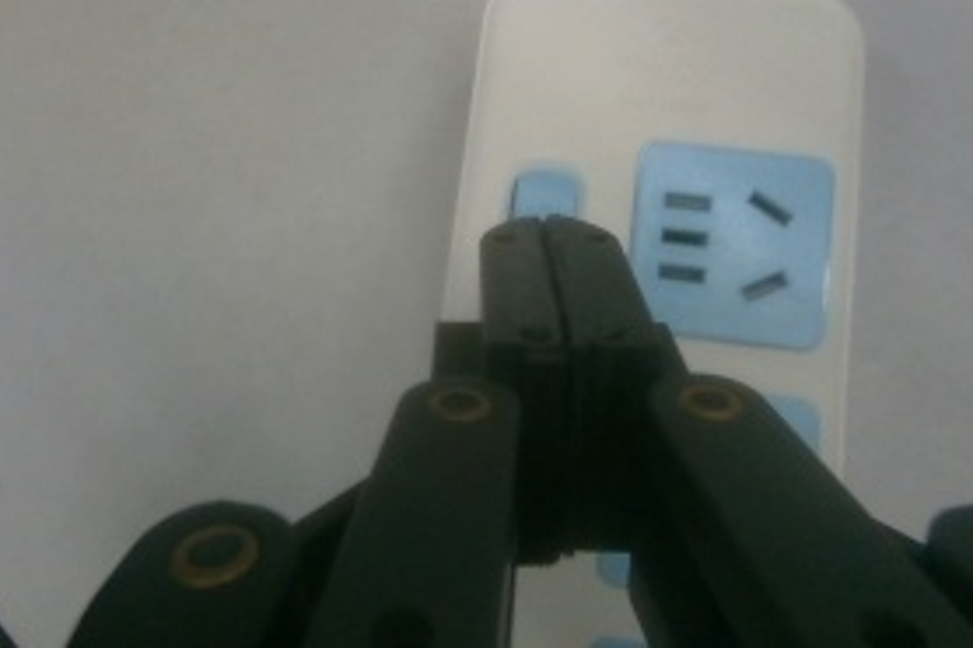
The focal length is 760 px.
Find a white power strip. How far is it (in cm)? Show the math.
Position in the image: (673, 159)
Opposite edges: (459, 187), (852, 233)
Size in pixels = sqrt((852 - 459)^2 + (233 - 187)^2) = 396 px
Actual size: about 7.0 cm
Distance from the camera = focal length * actual size / size in pixels = 760 * 7.0 / 396 = 13.4 cm
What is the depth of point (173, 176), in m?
0.17
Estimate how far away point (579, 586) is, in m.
0.10
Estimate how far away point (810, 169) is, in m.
0.14
